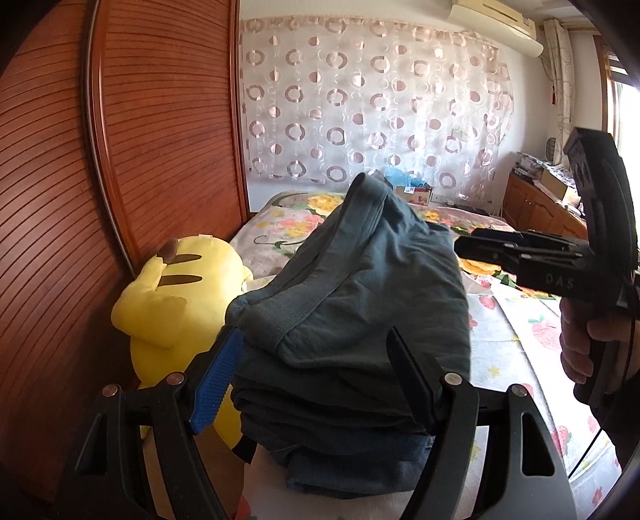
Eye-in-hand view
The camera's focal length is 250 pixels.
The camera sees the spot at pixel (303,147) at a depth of 187 centimetres.
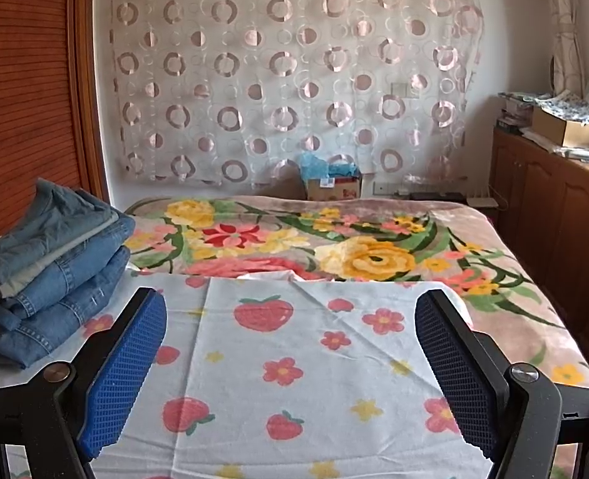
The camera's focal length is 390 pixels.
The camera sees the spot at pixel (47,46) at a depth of 106 centimetres.
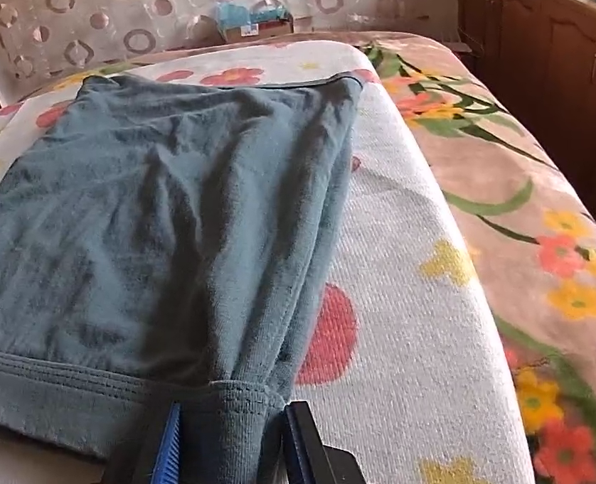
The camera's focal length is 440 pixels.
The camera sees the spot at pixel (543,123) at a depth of 157 centimetres.
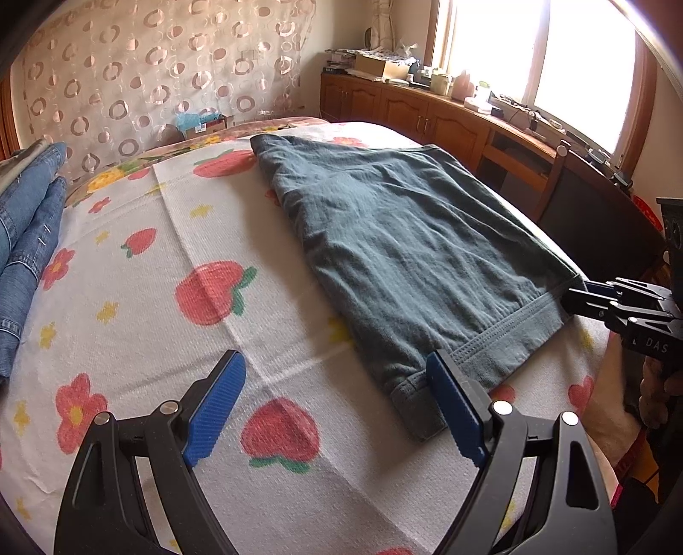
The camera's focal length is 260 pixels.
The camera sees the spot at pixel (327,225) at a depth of 18 centimetres.
